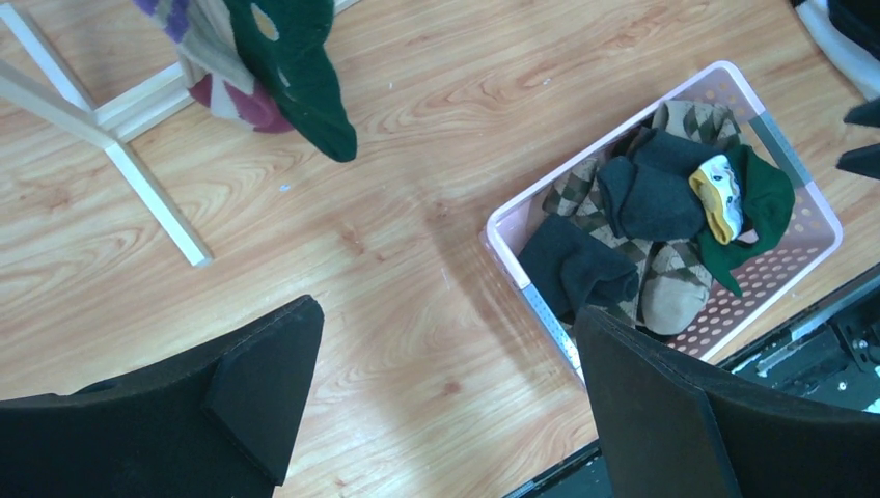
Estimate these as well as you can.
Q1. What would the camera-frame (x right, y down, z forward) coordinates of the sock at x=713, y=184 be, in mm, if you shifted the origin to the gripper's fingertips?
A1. (225, -77, 227)

